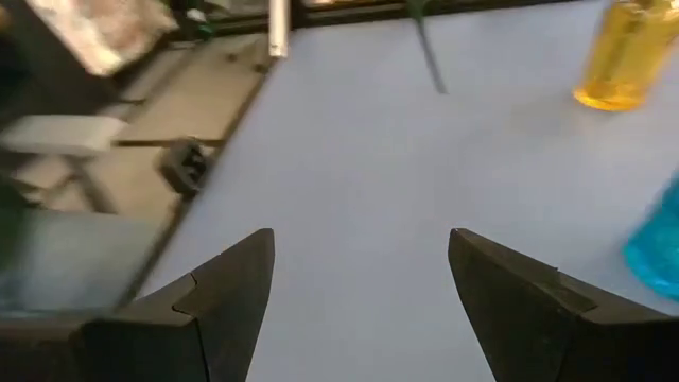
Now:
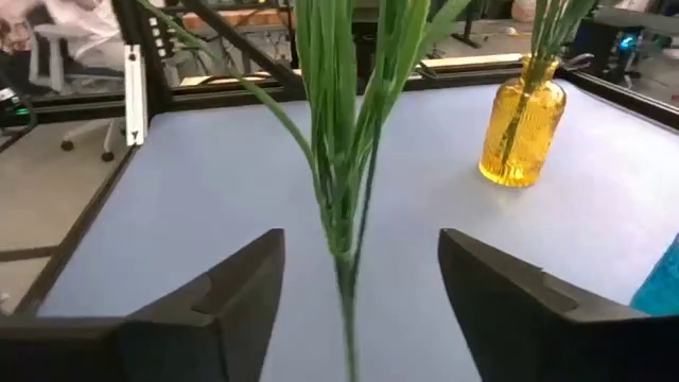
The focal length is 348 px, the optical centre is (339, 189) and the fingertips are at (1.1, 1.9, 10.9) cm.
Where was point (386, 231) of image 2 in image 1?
[455, 156]
